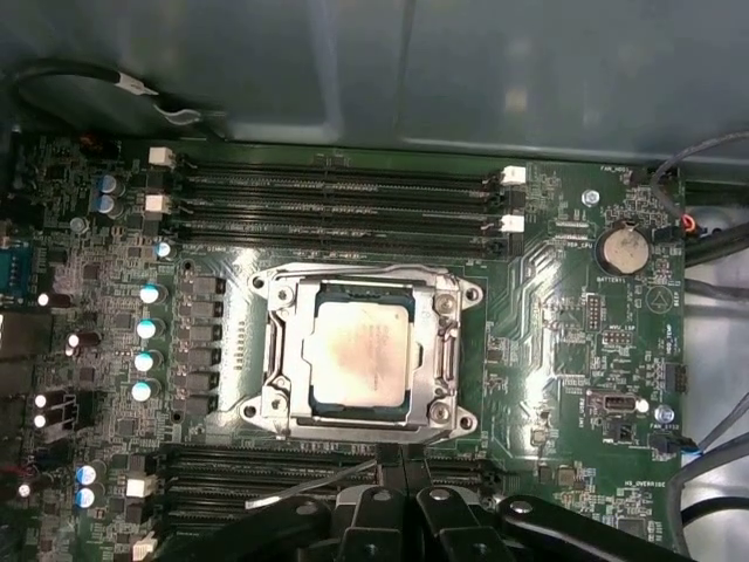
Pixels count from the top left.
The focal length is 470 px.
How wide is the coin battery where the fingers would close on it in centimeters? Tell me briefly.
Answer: Looks like 2.3 centimetres.
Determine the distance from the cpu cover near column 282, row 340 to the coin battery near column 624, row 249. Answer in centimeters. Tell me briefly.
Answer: Estimated: 15.3 centimetres.
